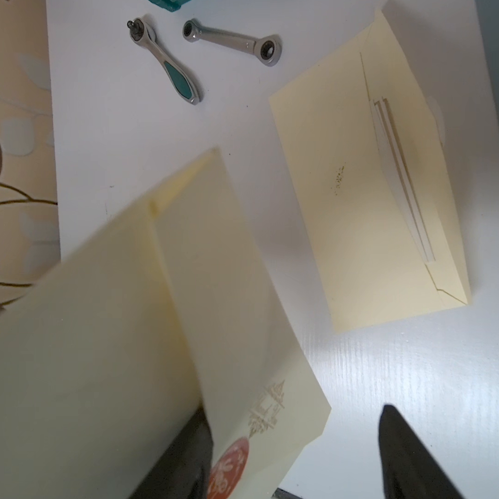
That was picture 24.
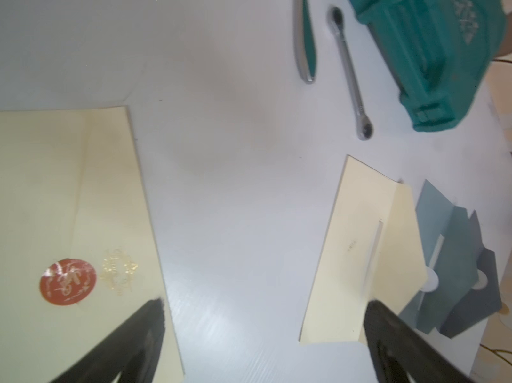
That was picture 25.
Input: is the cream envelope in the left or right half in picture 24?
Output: right
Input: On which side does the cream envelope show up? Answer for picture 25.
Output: right
